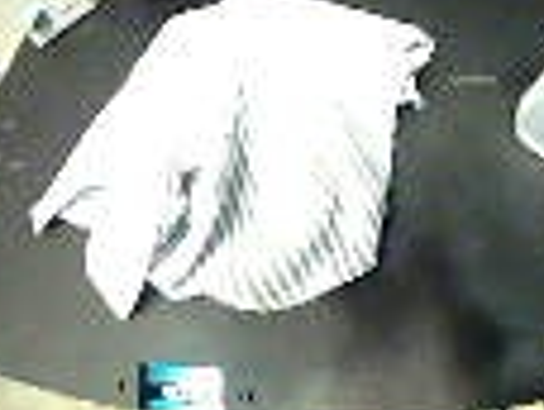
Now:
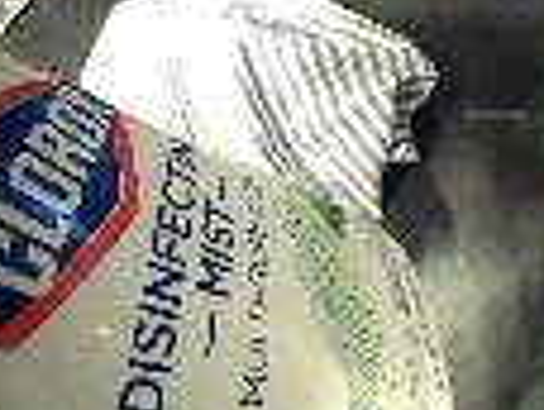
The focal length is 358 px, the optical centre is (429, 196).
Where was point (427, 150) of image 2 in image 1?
[427, 104]
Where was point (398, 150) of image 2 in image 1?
[405, 94]
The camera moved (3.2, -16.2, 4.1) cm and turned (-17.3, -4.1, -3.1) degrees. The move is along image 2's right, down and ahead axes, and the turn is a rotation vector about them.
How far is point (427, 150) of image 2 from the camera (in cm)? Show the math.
In image 1: (427, 104)
Lens distortion: small
Without the rotation = (427, 104) rotated by (17.3, 4.1, 3.1) degrees = (463, -25)
Shift in y = -25 - 150 = -175 px
Pixels from centre = -25 - 196 = -221 px
Depth = (focal length · move down - pixels from centre · move ahead) / shift = (358 · (-16.2) - (-221) · 4.1) / (-175) = (-5799.6 - (-906.1)) / (-175) = -4893.5 / (-175) = 28.0 cm
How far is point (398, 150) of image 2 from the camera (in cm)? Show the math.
In image 1: (405, 94)
Lens distortion: small
Without the rotation = (405, 94) rotated by (17.3, 4.1, 3.1) degrees = (439, -39)
Shift in y = -39 - 150 = -189 px
Pixels from centre = -39 - 196 = -235 px
Depth = (focal length · move down - pixels from centre · move ahead) / shift = (358 · (-16.2) - (-235) · 4.1) / (-189) = (-5799.6 - (-963.5)) / (-189) = -4836.1 / (-189) = 25.6 cm
